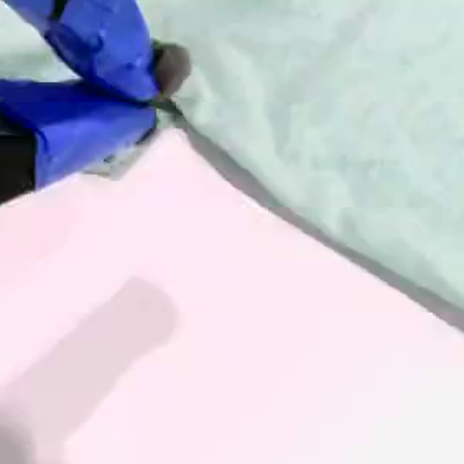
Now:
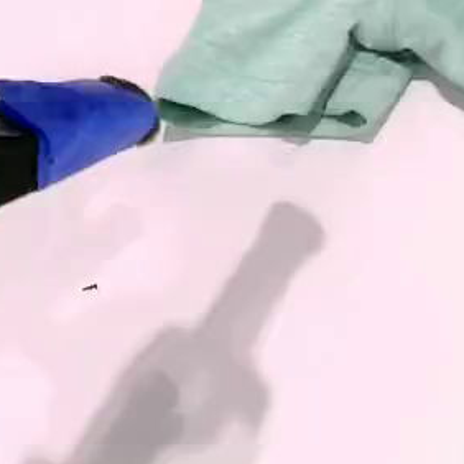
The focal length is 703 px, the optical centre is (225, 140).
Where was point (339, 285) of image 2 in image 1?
[104, 245]
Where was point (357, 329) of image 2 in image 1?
[109, 281]
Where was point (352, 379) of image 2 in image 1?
[93, 320]
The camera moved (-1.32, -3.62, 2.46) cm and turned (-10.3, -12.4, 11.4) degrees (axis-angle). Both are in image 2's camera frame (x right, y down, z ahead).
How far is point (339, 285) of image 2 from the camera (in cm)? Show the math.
In image 1: (104, 245)
Lens distortion: too large to triangulate
Depth by eye ≈ 15.3 cm
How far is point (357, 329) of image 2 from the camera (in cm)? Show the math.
In image 1: (109, 281)
Lens distortion: too large to triangulate
Depth by eye ≈ 14.7 cm
